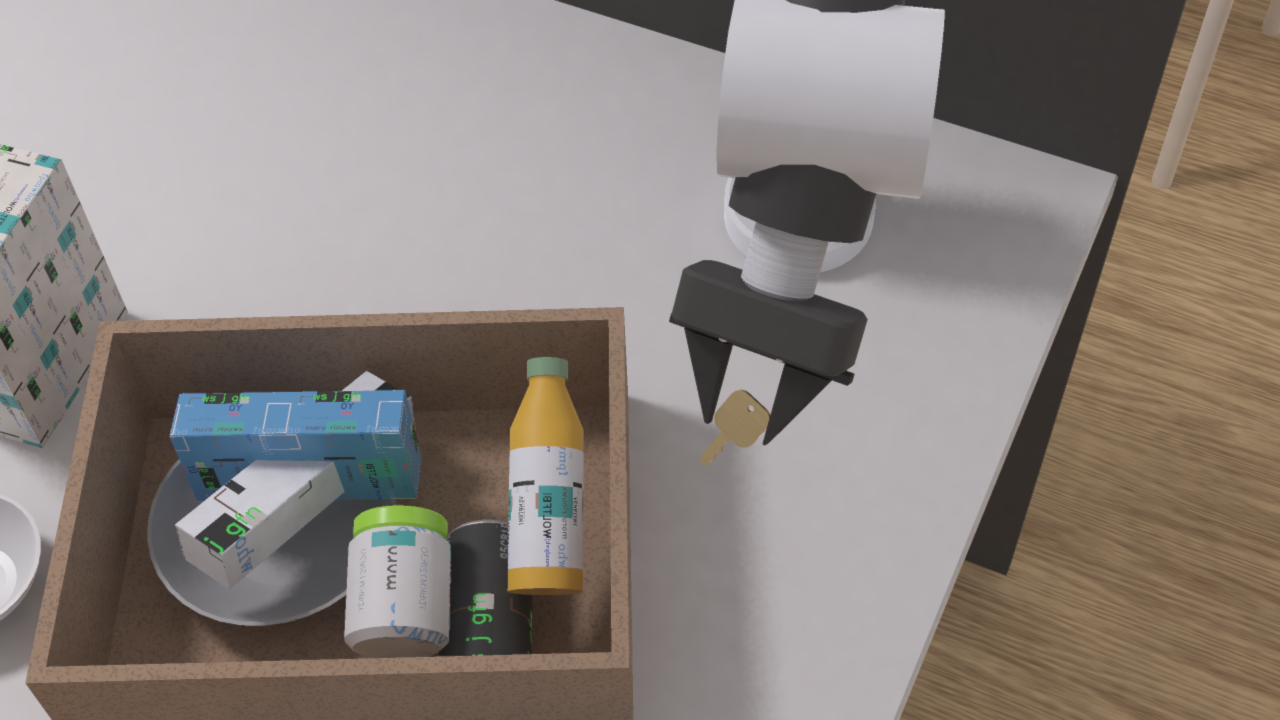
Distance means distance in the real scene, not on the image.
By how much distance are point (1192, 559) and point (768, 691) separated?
41.82 inches

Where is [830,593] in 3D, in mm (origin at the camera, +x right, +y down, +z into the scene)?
(144, 176, 1302)

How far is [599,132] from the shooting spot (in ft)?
5.196

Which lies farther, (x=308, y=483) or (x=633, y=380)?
(x=633, y=380)

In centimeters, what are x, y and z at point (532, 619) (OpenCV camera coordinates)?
(-8.0, 19.4, 129.1)

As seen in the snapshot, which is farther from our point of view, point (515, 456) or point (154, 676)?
point (515, 456)

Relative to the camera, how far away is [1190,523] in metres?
2.169

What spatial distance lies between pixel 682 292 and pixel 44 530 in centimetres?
65.4

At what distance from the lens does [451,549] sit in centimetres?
126.6

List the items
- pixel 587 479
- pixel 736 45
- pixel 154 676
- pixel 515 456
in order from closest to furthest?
pixel 736 45
pixel 154 676
pixel 515 456
pixel 587 479

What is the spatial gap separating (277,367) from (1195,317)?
1.450 meters

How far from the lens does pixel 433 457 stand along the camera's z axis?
1.377 metres

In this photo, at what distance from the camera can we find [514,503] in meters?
1.224

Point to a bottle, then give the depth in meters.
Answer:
[546,486], 1.216 meters

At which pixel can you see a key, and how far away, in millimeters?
(737, 423), 974 millimeters

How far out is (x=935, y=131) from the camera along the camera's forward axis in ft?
5.167

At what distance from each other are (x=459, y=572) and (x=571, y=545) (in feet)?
0.300

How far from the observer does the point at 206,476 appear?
4.208 feet

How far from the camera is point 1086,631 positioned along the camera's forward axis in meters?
2.085
